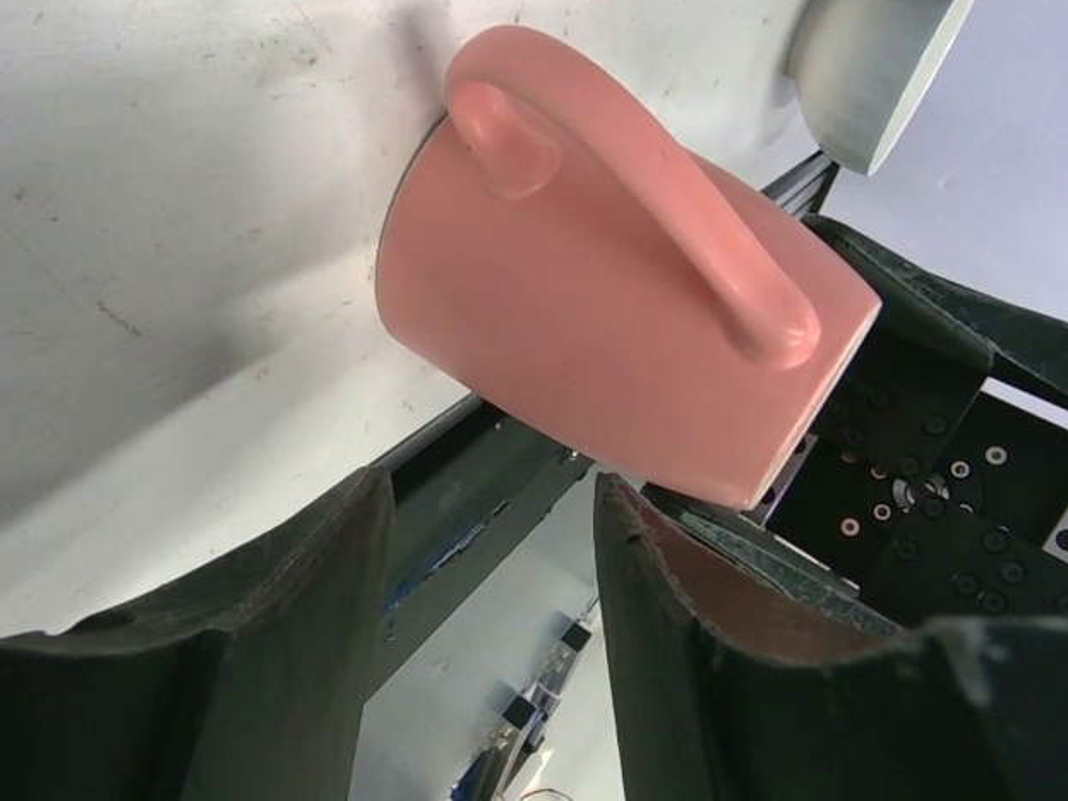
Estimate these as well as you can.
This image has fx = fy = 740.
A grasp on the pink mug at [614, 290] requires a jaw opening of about 10.4 centimeters.
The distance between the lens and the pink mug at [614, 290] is 15.5 centimeters.
